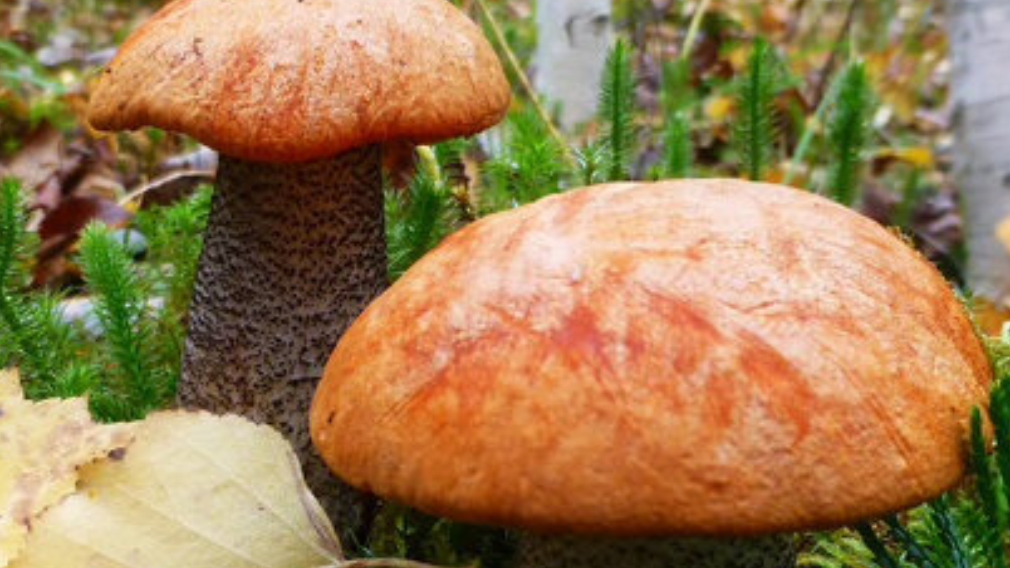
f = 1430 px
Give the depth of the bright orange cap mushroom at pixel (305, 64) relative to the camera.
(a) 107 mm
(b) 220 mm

(b) 220 mm

